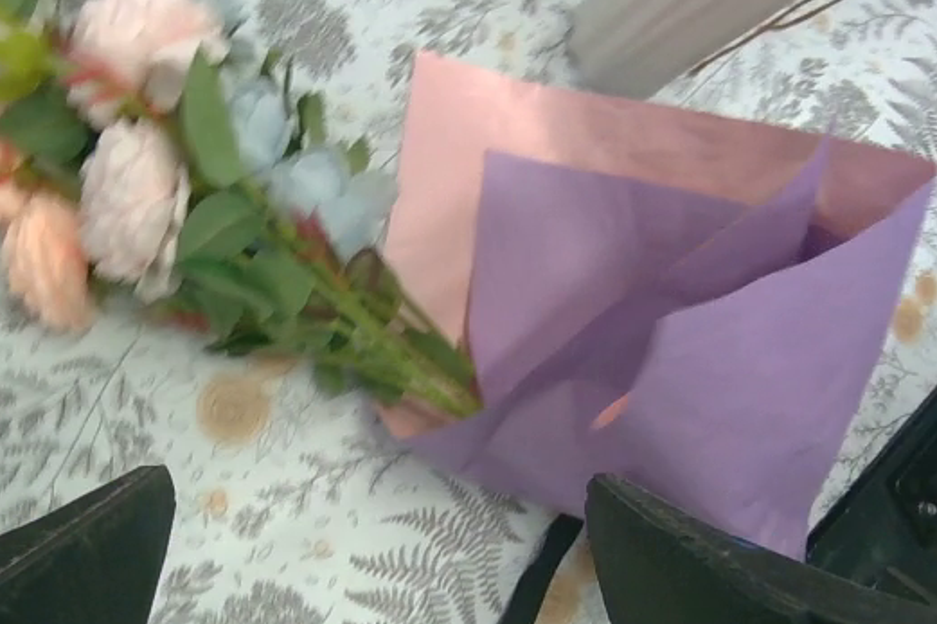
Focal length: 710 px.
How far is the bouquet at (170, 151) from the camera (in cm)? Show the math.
Physical size ≈ 13.1 cm
Endpoints: (137, 297), (205, 1)
Size in the image = sqrt((205 - 137)^2 + (297 - 1)^2) = 304 px
Depth = focal length * physical size / size in the image = 710 * 13.1 / 304 = 30.6 cm
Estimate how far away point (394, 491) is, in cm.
42.1
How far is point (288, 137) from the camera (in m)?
0.36
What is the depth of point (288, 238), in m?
0.33
